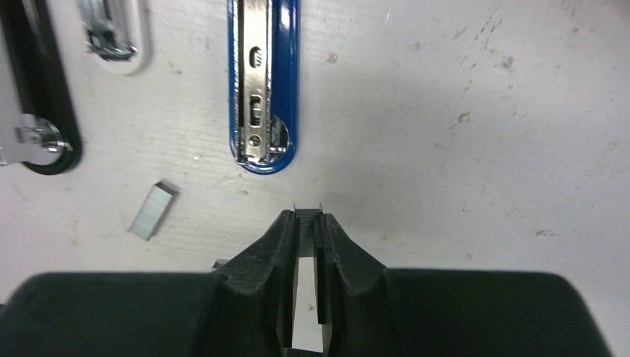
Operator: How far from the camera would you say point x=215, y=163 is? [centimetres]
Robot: 18.5 centimetres
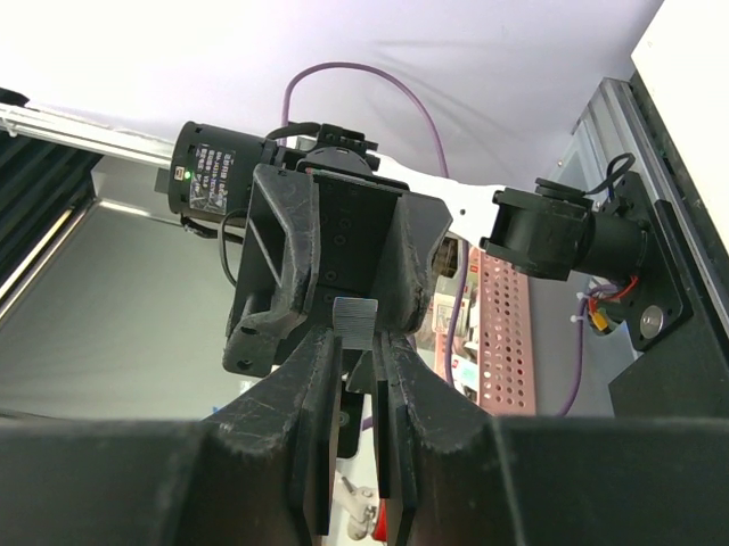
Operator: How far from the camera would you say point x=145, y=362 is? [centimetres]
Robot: 322.4 centimetres
